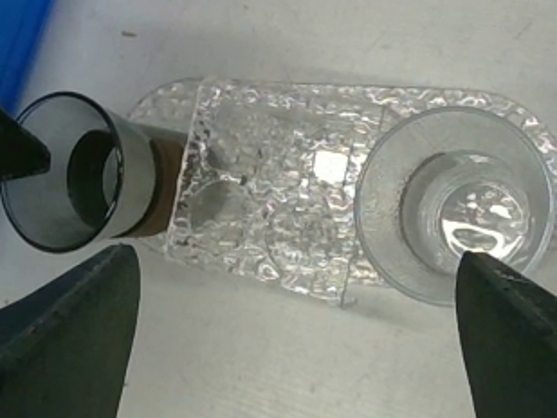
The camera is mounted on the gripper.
Q: I need to know: is the point at x=552, y=409 nearer the camera than the point at x=460, y=368 is?
A: Yes
Q: i need the depth for the point at x=231, y=294
Round it.
A: About 0.45m
Q: I need the actual distance from the point at x=428, y=65 to the point at x=552, y=409, not the on-screen one. Round it.
A: About 0.34m
Q: Find the depth of the point at x=296, y=72. Round it.
A: About 0.44m
